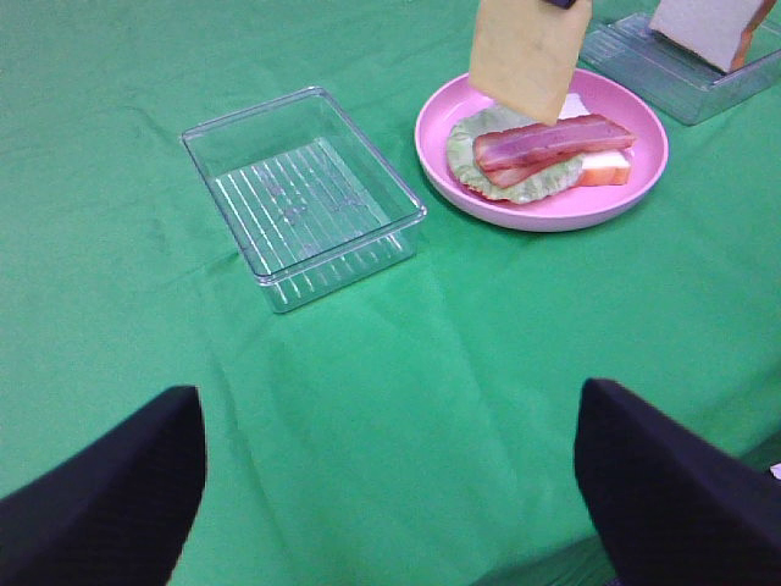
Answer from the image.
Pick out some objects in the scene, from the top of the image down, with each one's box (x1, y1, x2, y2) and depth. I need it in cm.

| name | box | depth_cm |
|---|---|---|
| clear plastic tray | [581, 12, 781, 125] | 56.2 |
| pink plate | [415, 68, 669, 232] | 49.1 |
| clear plastic tray | [182, 87, 426, 313] | 50.8 |
| lettuce leaf | [447, 105, 585, 204] | 48.7 |
| bacon slice | [473, 114, 636, 173] | 49.7 |
| bacon slice | [483, 154, 575, 188] | 48.5 |

